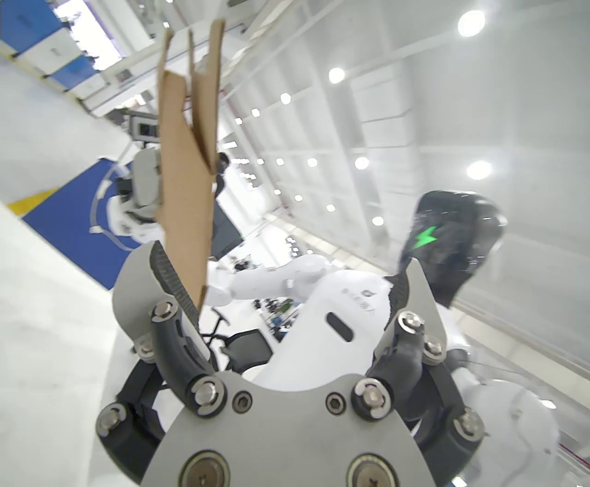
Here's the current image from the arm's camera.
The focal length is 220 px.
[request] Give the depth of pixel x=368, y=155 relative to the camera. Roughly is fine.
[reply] 613 cm
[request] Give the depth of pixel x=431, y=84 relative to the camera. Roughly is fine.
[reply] 420 cm
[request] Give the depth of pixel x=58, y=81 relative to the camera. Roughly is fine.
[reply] 377 cm
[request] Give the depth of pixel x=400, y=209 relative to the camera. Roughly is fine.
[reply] 623 cm
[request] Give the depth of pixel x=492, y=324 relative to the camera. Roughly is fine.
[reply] 551 cm
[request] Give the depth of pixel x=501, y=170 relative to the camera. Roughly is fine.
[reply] 411 cm
